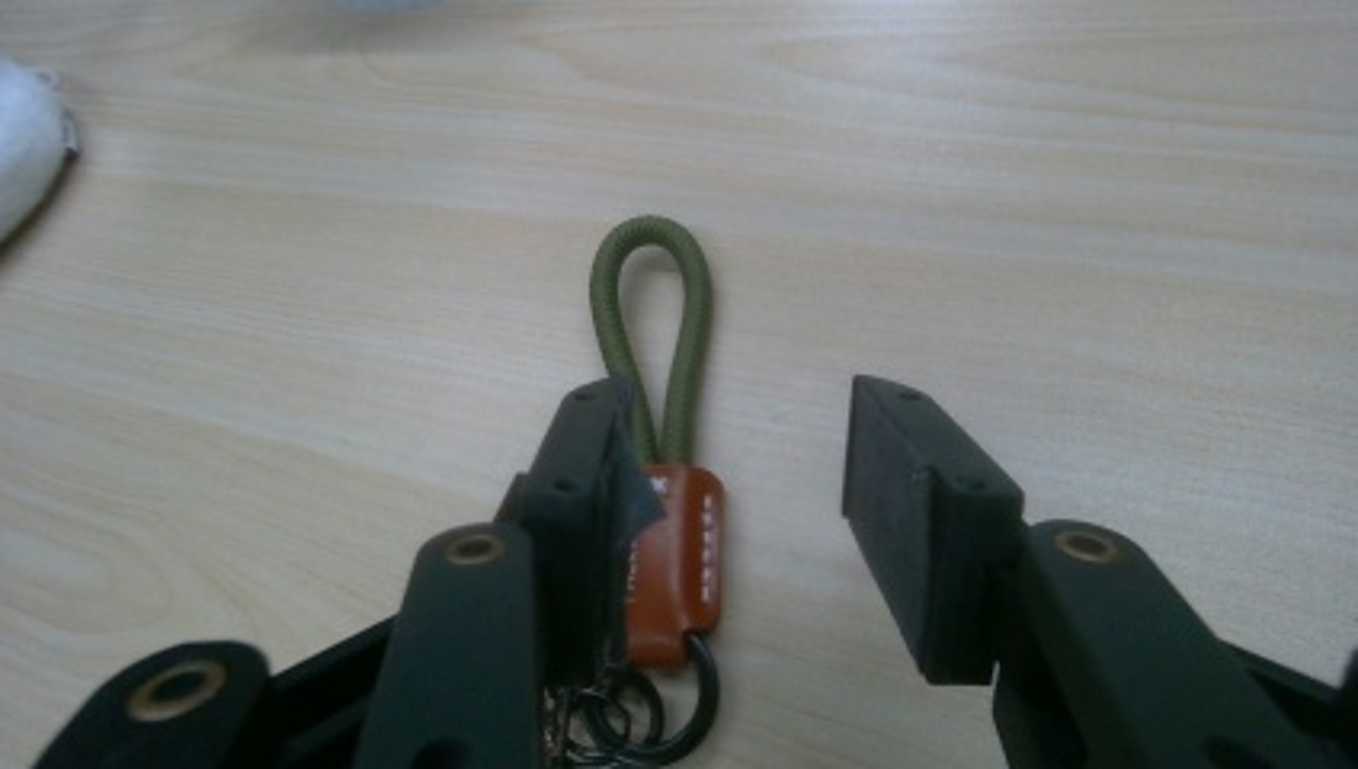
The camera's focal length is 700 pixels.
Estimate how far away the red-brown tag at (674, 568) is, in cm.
13.7
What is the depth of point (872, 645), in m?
0.132
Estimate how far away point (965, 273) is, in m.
0.160
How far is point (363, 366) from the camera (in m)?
0.186
